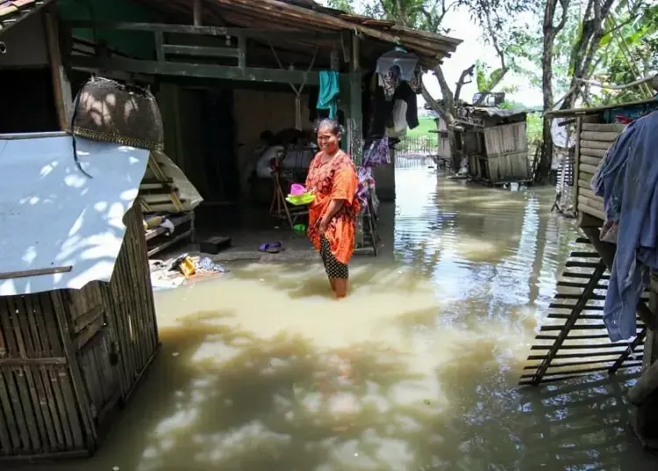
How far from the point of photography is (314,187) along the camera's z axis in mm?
5391

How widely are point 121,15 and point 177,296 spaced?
4268mm

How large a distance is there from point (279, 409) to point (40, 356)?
1487 millimetres

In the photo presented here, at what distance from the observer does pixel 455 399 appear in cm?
359

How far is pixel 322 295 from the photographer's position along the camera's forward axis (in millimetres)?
5672

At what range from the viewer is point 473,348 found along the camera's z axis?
173 inches

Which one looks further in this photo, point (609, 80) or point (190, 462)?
point (609, 80)

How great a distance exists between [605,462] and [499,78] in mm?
20062

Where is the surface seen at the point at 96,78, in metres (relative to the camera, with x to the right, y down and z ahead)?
(-1.47, -0.99, 3.32)

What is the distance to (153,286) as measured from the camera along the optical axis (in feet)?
19.5

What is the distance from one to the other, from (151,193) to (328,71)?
3022mm

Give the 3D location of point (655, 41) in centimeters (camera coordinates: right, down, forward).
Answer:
(686, -406, 1098)

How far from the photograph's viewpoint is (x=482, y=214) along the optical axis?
1070 centimetres

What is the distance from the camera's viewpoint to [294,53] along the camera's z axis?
852 cm

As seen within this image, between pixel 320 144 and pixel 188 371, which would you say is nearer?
pixel 188 371

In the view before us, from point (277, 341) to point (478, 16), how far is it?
14.8 m

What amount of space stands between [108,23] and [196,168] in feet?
17.8

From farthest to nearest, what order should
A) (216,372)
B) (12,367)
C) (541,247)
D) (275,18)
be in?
1. (541,247)
2. (275,18)
3. (216,372)
4. (12,367)

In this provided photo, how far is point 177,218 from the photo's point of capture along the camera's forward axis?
7523 mm

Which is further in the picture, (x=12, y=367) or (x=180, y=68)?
(x=180, y=68)

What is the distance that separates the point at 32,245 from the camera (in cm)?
257

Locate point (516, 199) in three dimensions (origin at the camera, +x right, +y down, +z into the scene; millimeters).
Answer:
(4648, -882, 12992)

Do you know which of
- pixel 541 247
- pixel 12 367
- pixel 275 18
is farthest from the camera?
pixel 541 247
